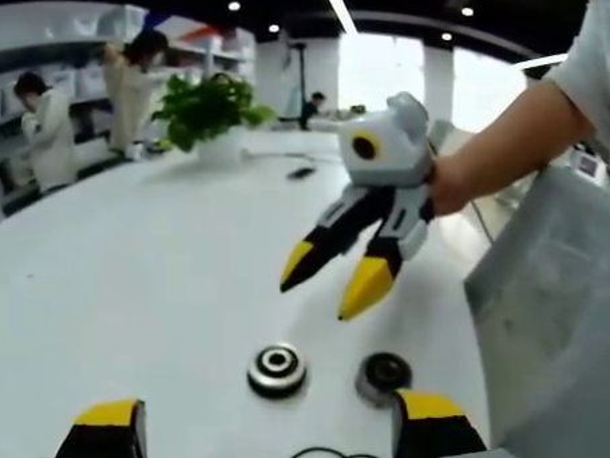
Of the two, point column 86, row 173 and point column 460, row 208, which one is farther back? Point column 86, row 173
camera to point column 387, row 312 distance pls Approximately 0.26 m
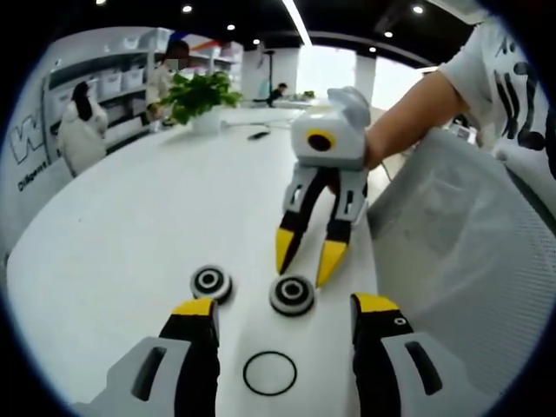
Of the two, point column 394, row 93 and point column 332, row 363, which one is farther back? Point column 394, row 93
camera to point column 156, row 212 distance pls Approximately 0.27 m
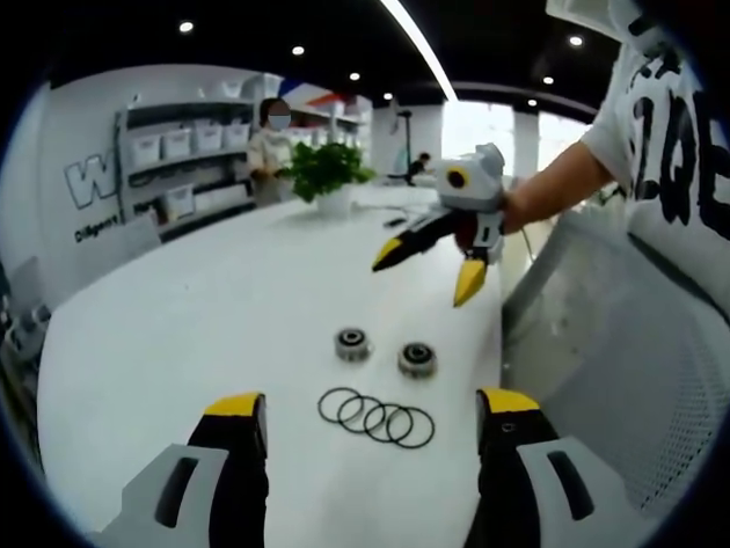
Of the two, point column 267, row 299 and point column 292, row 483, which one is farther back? Point column 267, row 299
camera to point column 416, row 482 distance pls Approximately 0.13 m
